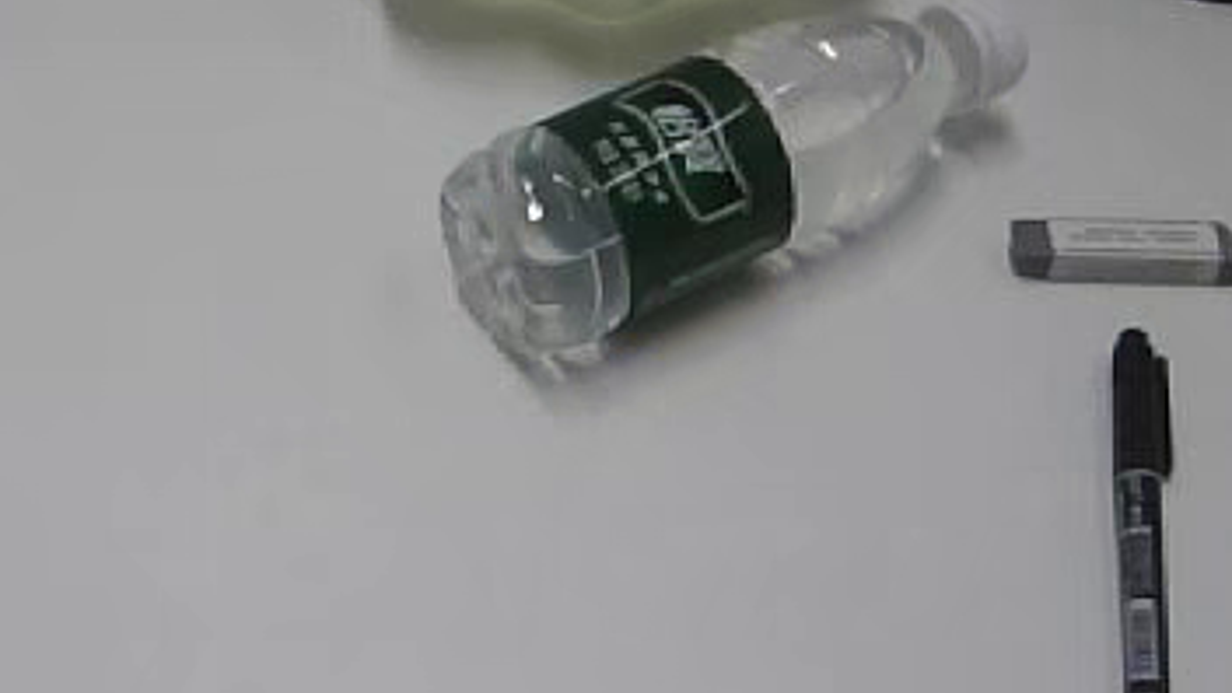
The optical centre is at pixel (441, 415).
Compute the position of the bottle relative to the camera in cm. Axis convention: x forward, y right, z down.

44.8, 8.9, -7.1

